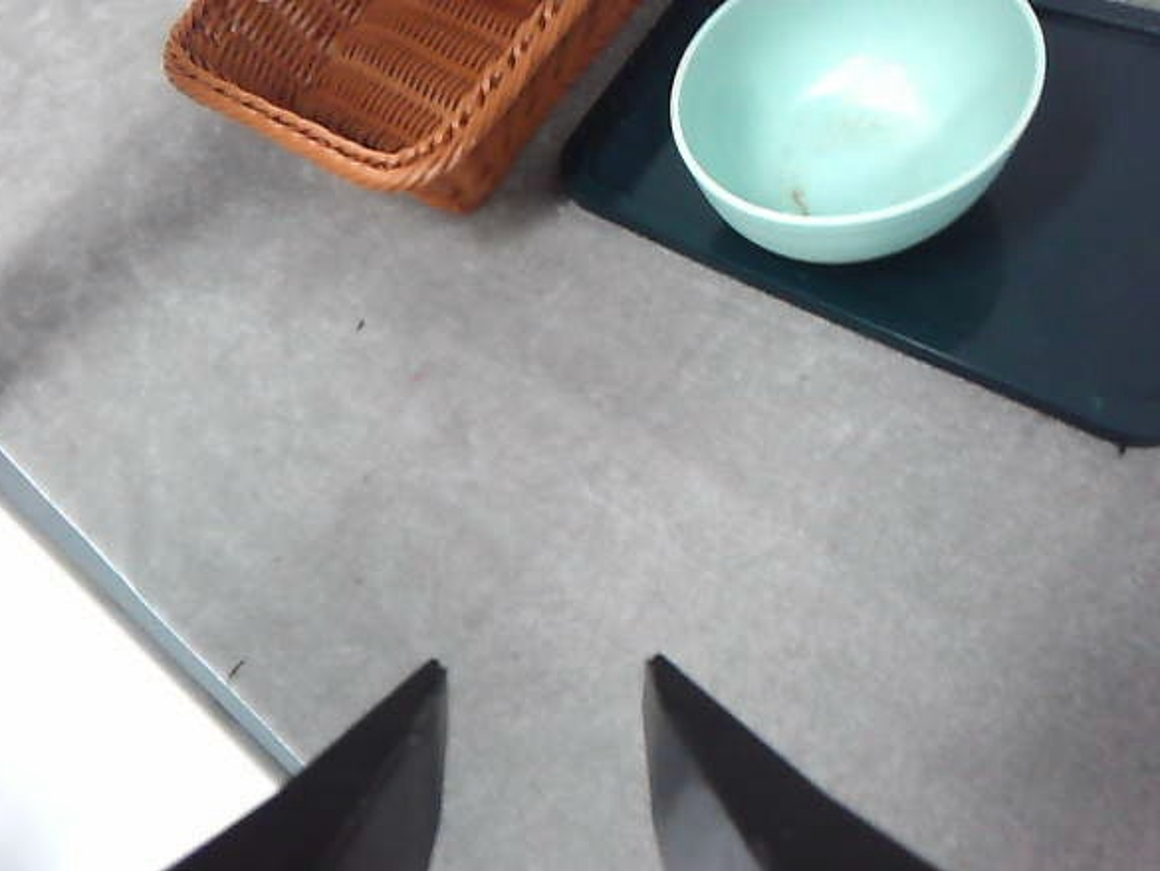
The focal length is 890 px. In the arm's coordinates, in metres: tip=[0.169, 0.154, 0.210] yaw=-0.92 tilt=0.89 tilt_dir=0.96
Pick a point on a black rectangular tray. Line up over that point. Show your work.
Black rectangular tray: pixel (1030, 298)
Where the gripper would land: (747, 821)
Offset right in the image ≈ 0.114 m
Offset up in the image ≈ 0.168 m
Image right, in the arm's axes = (cos(yaw), sin(yaw)) = (cos(-0.92), sin(-0.92)) = (0.606, -0.796)
Image up, in the arm's axes = (-sin(yaw), cos(yaw)) = (0.796, 0.606)
Move = offset right × image right + offset up × image up = 0.114 × (0.606, -0.796) + 0.168 × (0.796, 0.606) = (0.203, 0.011) m
New position = tip + move = (0.169, 0.154) + (0.203, 0.011) = (0.372, 0.165) m
Distance to move = √(0.203² + 0.011²) = 0.203 m
Already lined up (within 0.02 m)? 0.203 ≥ 0.02, so no
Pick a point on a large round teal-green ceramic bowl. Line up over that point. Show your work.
Large round teal-green ceramic bowl: pixel (839, 127)
Where the gripper would land: (747, 821)
Offset right in the image ≈ 0.063 m
Offset up in the image ≈ 0.259 m
Image right, in the arm's axes = (cos(yaw), sin(yaw)) = (cos(-0.92), sin(-0.92)) = (0.606, -0.796)
Image up, in the arm's axes = (-sin(yaw), cos(yaw)) = (0.796, 0.606)
Move = offset right × image right + offset up × image up = 0.063 × (0.606, -0.796) + 0.259 × (0.796, 0.606) = (0.244, 0.107) m
New position = tip + move = (0.169, 0.154) + (0.244, 0.107) = (0.413, 0.261) m
Distance to move = √(0.244² + 0.107²) = 0.266 m
Already lined up (within 0.02 m)? 0.266 ≥ 0.02, so no
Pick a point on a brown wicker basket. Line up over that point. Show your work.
Brown wicker basket: pixel (417, 98)
Where the gripper would land: (747, 821)
Offset right in the image ≈ -0.125 m
Offset up in the image ≈ 0.330 m
Image right, in the arm's axes = (cos(yaw), sin(yaw)) = (cos(-0.92), sin(-0.92)) = (0.606, -0.796)
Image up, in the arm's axes = (-sin(yaw), cos(yaw)) = (0.796, 0.606)
Move = offset right × image right + offset up × image up = -0.125 × (0.606, -0.796) + 0.330 × (0.796, 0.606) = (0.187, 0.299) m
New position = tip + move = (0.169, 0.154) + (0.187, 0.299) = (0.356, 0.453) m
Distance to move = √(0.187² + 0.299²) = 0.353 m
Already lined up (within 0.02 m)? 0.353 ≥ 0.02, so no
